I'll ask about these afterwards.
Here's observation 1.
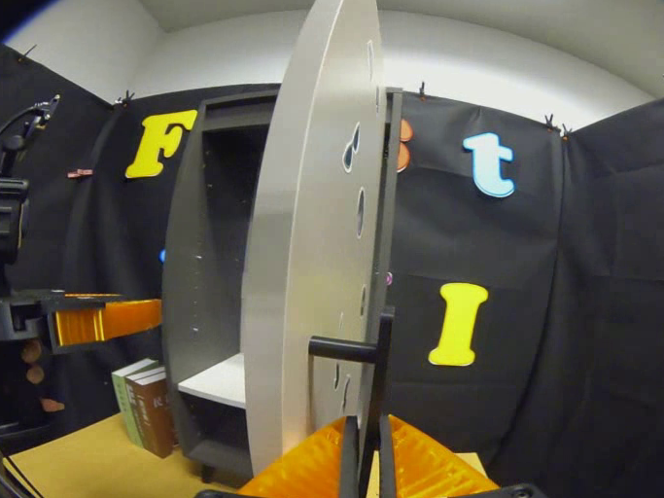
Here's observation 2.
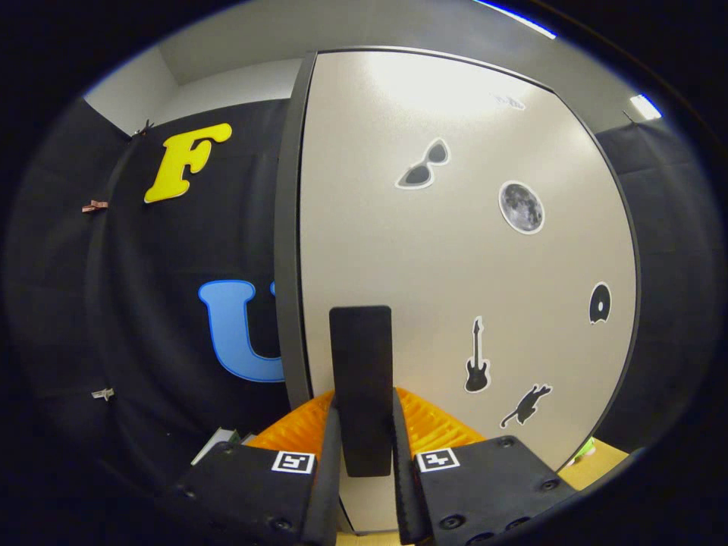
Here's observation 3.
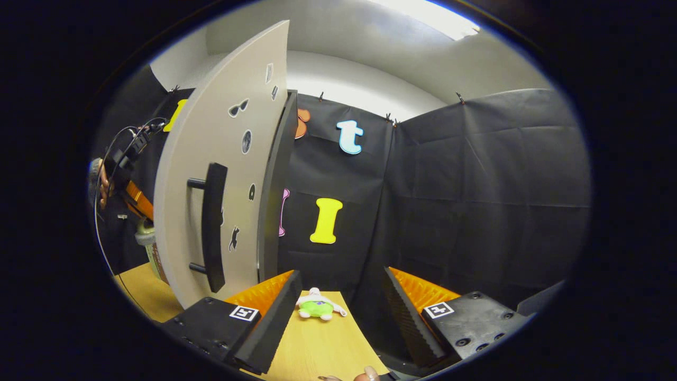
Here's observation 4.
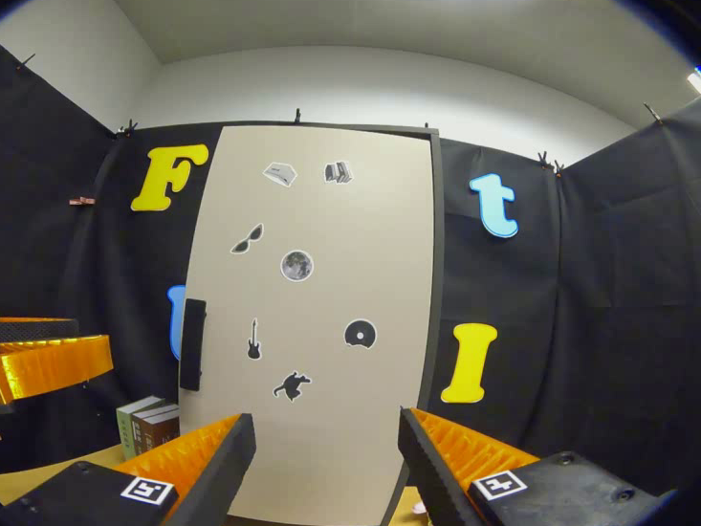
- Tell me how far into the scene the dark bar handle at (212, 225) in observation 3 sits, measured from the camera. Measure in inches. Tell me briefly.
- About 4.4 inches.
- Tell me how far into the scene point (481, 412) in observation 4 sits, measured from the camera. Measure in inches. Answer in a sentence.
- Its depth is about 36.0 inches.
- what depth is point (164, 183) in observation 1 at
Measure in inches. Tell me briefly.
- 39.8 inches from the camera.
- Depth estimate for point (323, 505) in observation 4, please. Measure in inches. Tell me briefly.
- 14.2 inches from the camera.
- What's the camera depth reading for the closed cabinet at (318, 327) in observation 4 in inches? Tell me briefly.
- Somewhere near 16.8 inches.
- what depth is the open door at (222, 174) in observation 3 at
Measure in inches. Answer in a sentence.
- I'd say 4.9 inches.
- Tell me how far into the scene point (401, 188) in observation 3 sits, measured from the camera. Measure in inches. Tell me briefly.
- Depth: 39.9 inches.
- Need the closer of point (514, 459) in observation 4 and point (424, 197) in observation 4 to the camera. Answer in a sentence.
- Point (514, 459) in observation 4 is nearer the lens.
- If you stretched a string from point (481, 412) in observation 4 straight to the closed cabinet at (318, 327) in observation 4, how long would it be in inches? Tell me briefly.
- ~34.4 inches
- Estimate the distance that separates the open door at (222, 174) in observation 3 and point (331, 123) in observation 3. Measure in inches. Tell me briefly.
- Around 40.5 inches.
